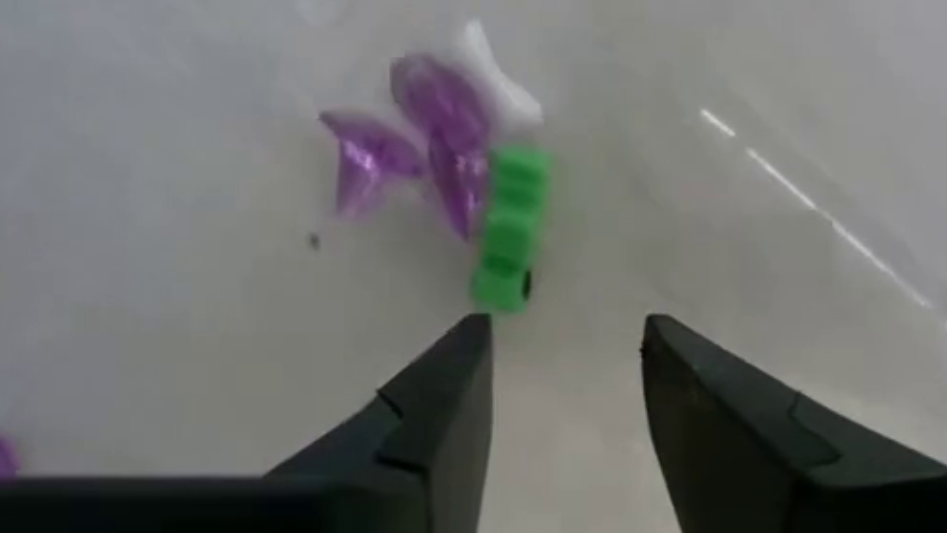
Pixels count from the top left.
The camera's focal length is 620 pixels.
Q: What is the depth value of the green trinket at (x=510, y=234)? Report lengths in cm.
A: 12.6 centimeters, roughly.
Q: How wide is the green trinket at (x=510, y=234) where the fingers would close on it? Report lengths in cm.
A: About 1.2 centimeters.
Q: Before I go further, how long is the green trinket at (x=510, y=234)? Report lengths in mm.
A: I'd say 35 millimeters.
